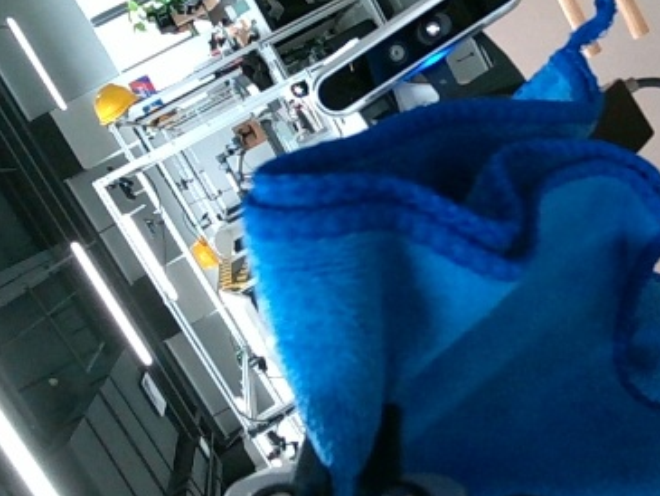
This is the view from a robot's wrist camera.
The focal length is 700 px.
Locate the towel with one point. Answer: (505, 330)
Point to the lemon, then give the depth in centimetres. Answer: I can't spot any lemon.
